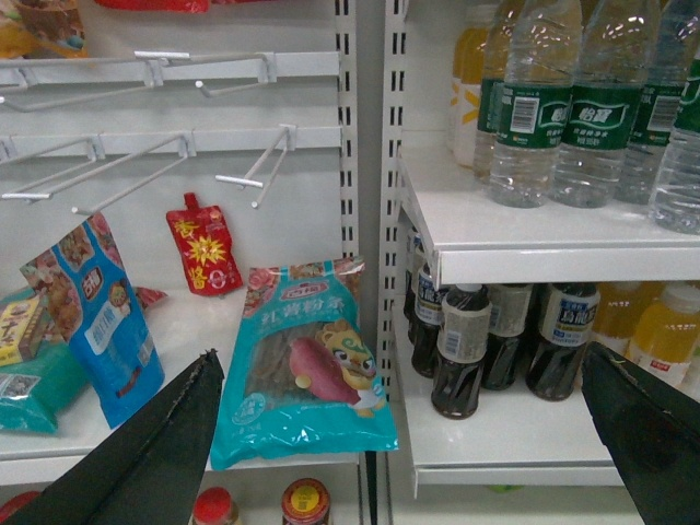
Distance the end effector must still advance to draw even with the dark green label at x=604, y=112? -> 13.7 inches
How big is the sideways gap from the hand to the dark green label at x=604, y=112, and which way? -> right: 8.7 inches
